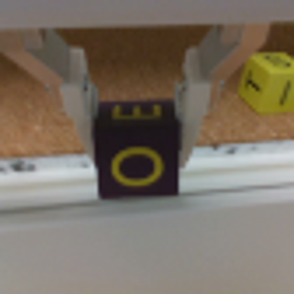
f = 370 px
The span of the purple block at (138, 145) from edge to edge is 4 centimeters.
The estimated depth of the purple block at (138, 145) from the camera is 16 centimeters.
